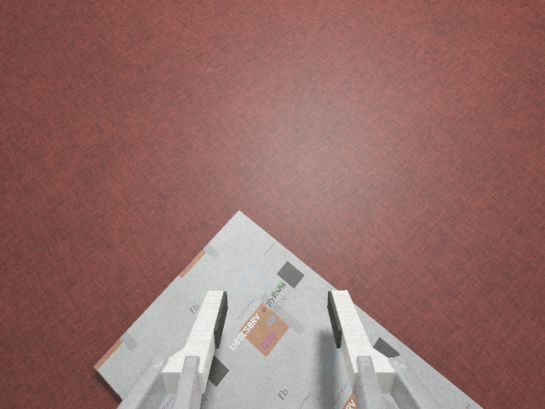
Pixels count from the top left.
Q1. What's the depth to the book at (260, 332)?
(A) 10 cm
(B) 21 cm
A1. (B)

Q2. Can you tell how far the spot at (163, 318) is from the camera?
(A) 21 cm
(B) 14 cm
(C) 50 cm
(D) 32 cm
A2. (A)

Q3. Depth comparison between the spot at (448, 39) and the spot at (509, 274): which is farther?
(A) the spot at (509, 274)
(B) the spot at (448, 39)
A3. (B)

